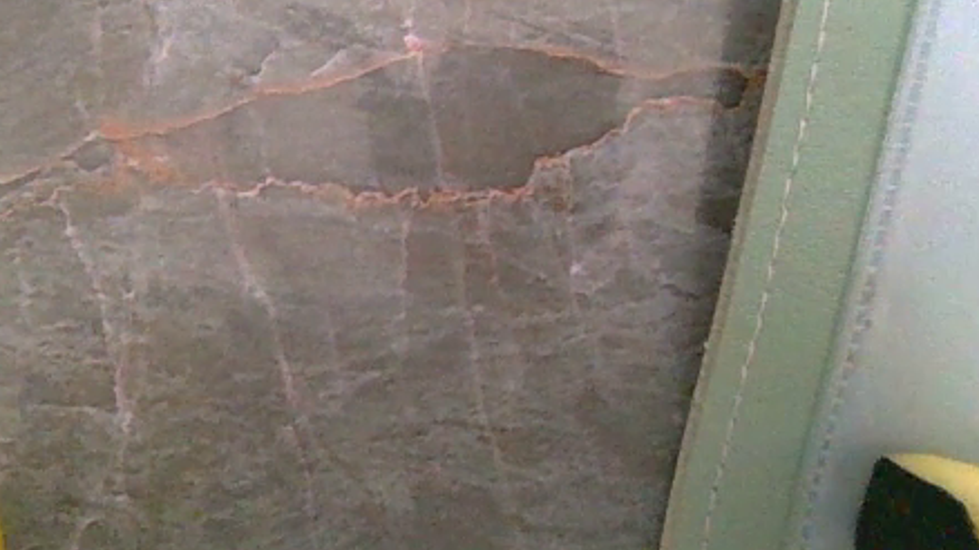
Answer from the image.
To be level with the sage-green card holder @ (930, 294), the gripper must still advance 0.8cm.
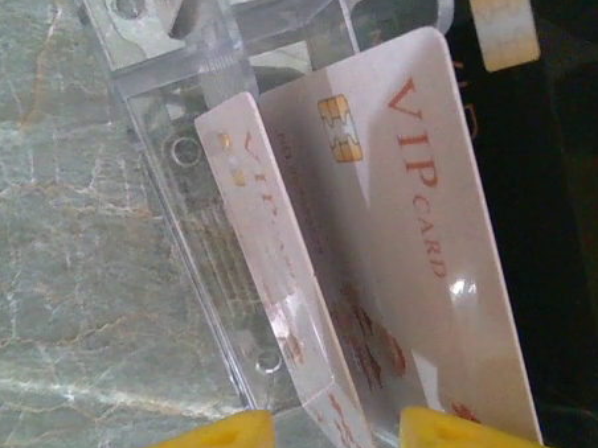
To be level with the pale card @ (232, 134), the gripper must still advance 2.7cm.
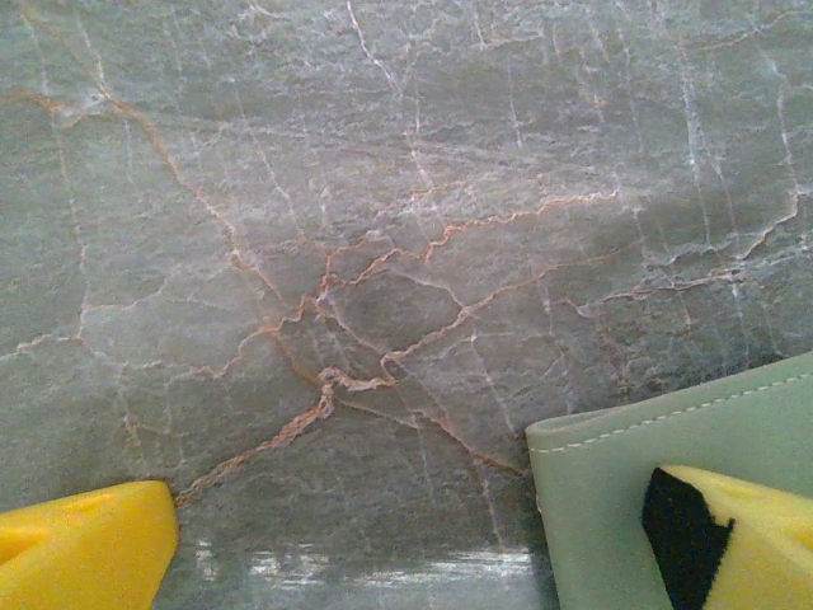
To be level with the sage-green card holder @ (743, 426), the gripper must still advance 0.7cm.
